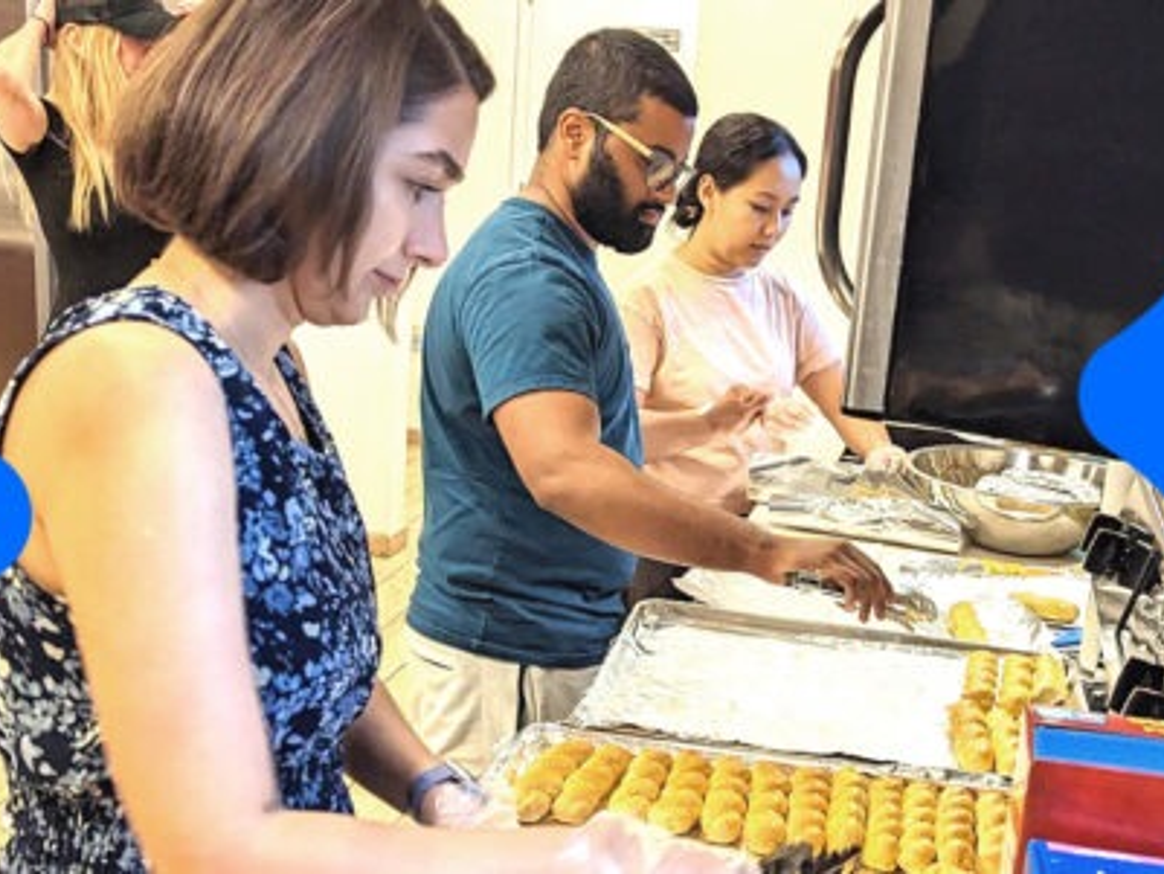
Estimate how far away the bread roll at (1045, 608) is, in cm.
210.6
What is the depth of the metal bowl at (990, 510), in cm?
246.7
